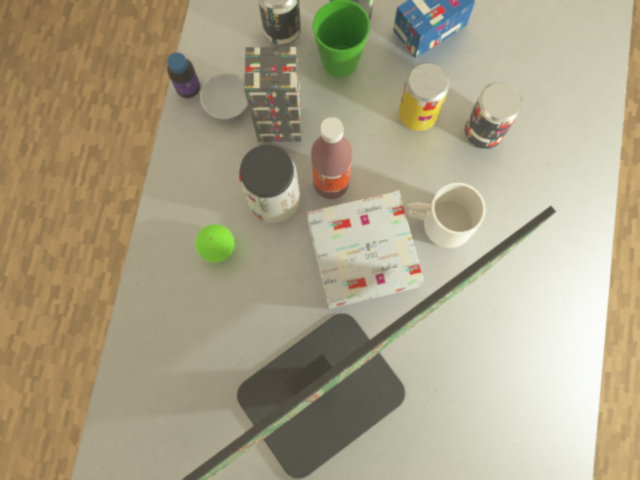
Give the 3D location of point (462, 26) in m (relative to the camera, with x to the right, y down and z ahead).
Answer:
(0.246, -0.368, 1.206)

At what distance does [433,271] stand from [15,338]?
4.363 ft

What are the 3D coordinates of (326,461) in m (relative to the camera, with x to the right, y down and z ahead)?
(0.010, 0.331, 1.043)

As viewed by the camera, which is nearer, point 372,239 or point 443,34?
point 372,239

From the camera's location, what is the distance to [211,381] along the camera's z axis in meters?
1.080

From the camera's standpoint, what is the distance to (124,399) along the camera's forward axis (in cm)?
107.5

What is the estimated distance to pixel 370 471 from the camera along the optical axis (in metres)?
1.047

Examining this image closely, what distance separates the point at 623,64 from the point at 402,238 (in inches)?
20.18

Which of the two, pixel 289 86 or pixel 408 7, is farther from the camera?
pixel 408 7

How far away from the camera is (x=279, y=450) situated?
3.432ft

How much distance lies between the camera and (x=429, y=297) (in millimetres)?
633

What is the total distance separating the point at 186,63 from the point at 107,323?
41.28 inches

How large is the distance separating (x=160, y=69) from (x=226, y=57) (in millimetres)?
987

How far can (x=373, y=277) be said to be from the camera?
3.431 ft

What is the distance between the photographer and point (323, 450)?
1045 millimetres

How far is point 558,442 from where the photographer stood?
1.054 m

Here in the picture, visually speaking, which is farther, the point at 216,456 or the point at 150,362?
the point at 150,362

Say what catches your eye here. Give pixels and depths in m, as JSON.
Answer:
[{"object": "monitor", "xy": [346, 399], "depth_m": 1.062}, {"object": "cup", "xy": [340, 33], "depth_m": 1.177}]
